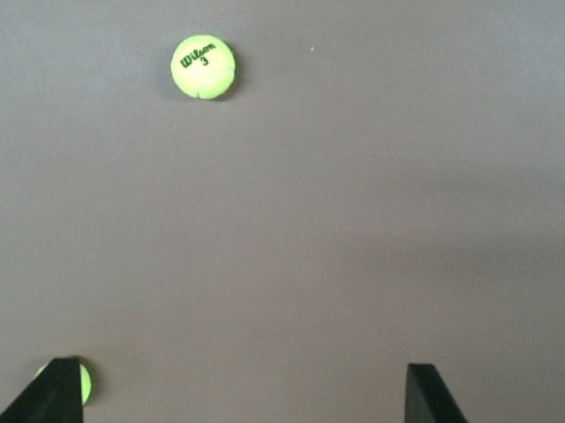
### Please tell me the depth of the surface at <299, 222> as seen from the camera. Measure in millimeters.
663mm

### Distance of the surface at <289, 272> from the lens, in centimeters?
67.4cm

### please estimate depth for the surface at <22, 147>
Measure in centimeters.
64.9cm

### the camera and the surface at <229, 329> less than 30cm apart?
No

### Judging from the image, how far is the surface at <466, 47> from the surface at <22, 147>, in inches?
21.0in

